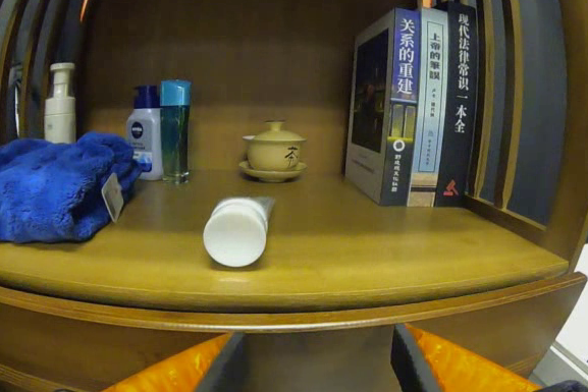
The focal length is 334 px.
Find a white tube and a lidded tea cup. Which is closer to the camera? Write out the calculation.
White tube: at (237, 229), depth: about 18.6 cm
Lidded tea cup: at (272, 151), depth: about 41.1 cm
Comparison: 18.6 < 41.1
Closer to the camera: white tube
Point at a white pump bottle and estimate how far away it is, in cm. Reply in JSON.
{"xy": [61, 105], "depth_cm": 31.8}
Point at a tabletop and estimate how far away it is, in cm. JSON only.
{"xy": [368, 252], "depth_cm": 23.2}
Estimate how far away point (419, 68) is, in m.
0.306
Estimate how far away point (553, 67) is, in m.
0.861
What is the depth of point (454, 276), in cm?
19.8
